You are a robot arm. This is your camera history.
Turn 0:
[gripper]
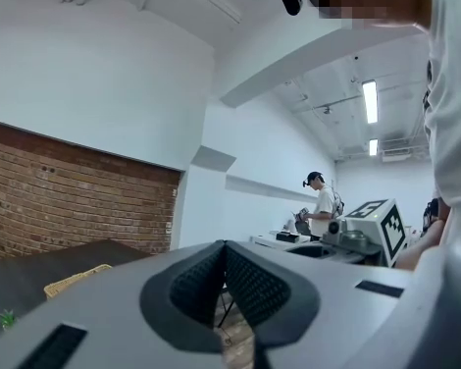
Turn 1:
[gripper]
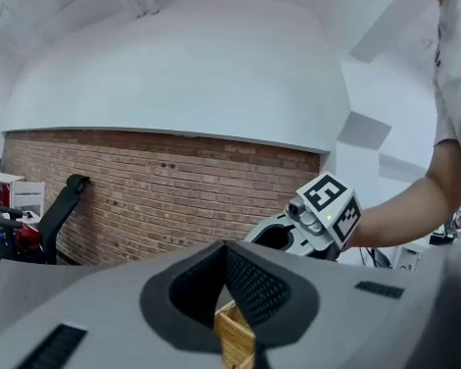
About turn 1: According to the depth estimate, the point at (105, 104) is 2.8 feet from the camera.
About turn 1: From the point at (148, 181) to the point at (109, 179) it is 1.2 feet.
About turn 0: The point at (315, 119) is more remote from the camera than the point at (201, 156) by 5.1 feet.
